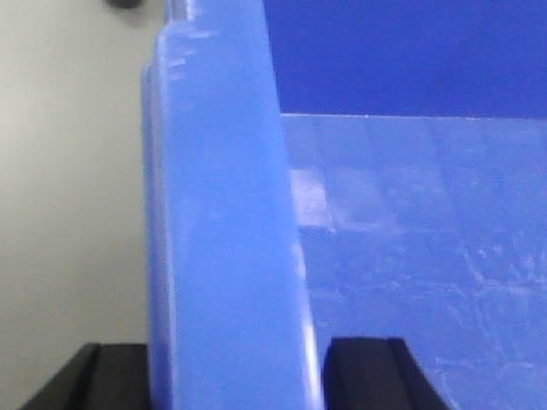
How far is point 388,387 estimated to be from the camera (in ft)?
0.313

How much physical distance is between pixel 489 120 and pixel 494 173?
29mm

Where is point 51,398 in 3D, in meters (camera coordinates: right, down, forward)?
(-0.030, 0.026, 0.090)

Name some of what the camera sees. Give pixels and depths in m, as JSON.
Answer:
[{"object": "blue bin", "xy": [465, 244], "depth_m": 0.309}]

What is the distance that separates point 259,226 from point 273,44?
7.02 inches

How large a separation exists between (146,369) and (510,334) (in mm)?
227

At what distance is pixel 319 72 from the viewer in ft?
0.959

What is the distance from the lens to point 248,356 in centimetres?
9.3

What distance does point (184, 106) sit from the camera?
97mm

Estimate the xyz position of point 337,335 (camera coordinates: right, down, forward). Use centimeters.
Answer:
(2.7, 5.6, 29.2)

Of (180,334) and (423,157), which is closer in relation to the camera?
(180,334)

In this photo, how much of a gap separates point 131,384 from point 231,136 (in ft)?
0.131

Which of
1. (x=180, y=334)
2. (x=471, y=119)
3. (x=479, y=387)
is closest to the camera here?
(x=180, y=334)

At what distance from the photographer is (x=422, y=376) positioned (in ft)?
0.332

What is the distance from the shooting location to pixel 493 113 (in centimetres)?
33.7

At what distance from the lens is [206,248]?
0.333 ft

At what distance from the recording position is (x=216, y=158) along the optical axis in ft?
0.349

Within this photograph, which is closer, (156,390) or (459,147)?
(156,390)
